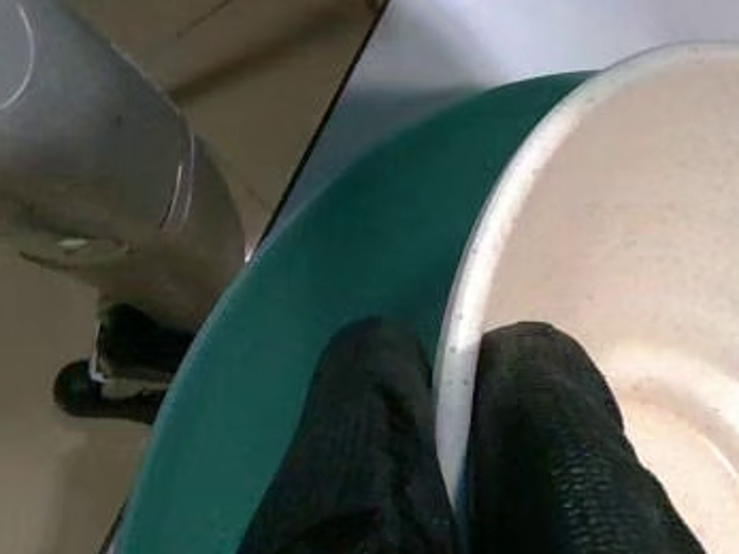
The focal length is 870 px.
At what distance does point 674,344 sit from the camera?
6.26 inches

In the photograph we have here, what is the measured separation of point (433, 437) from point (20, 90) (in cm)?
32.3

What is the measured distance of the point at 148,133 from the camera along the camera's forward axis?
1.389ft

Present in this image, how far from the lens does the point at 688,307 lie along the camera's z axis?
157mm

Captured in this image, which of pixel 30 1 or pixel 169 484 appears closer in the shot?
pixel 169 484

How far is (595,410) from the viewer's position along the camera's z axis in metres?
0.074

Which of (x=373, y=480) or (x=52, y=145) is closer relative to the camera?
(x=373, y=480)

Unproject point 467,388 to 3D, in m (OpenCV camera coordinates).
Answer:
(0.009, 0.010, 0.080)

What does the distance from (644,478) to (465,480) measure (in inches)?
0.61

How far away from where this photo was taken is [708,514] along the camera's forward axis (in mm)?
158

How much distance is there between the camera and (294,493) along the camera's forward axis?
0.218 ft

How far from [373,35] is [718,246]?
0.112m

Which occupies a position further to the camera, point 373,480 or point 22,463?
point 22,463

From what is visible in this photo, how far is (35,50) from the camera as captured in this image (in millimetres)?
354

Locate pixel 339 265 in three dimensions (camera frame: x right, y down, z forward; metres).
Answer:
(-0.005, -0.002, 0.148)

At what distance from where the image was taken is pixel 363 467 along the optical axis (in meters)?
0.066

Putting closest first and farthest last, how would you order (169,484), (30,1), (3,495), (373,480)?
(373,480)
(169,484)
(30,1)
(3,495)

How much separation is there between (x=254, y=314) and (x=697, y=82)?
7.5 centimetres

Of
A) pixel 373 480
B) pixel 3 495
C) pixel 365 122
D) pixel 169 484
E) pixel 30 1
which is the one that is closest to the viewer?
pixel 373 480

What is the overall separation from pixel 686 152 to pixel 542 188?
0.049m

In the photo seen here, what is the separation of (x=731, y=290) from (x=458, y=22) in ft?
0.379

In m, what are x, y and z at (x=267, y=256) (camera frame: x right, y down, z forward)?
(-0.017, -0.003, 0.143)

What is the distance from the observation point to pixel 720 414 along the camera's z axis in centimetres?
16.2
